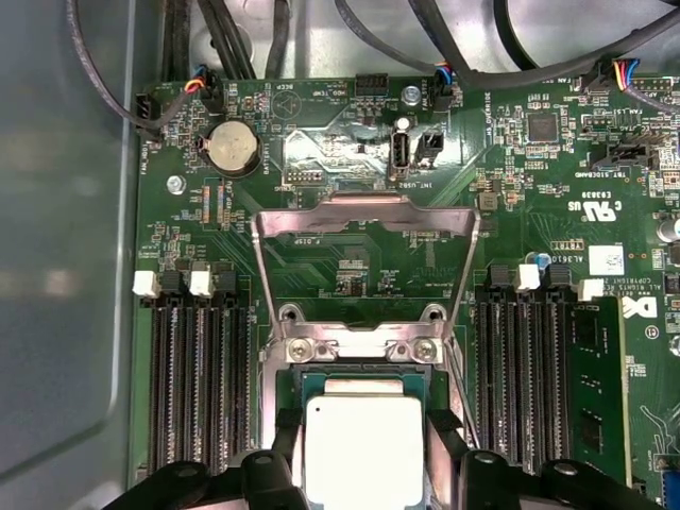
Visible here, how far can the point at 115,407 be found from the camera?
6.12 inches

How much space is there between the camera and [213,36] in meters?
0.18

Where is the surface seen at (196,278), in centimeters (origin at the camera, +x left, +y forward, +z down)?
(5.1, 14.8, 0.6)

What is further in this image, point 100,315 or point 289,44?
point 289,44

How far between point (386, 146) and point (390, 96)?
0.068 ft

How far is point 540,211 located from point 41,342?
17.5 cm

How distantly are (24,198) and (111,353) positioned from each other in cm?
6.5

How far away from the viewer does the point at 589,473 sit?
99 millimetres

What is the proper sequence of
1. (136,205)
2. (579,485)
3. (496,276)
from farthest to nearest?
(136,205) → (496,276) → (579,485)

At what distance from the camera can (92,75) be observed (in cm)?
13.5

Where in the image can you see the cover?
[366, 218]

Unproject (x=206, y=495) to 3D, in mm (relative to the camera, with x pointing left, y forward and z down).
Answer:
(31, 95, 54)

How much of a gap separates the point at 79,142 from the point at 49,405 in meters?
0.08

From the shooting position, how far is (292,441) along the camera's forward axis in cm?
12.1

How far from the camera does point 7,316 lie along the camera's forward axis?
109mm

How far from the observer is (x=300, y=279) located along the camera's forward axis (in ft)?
0.54

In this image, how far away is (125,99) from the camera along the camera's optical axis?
0.533 ft

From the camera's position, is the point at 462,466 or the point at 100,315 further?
the point at 100,315
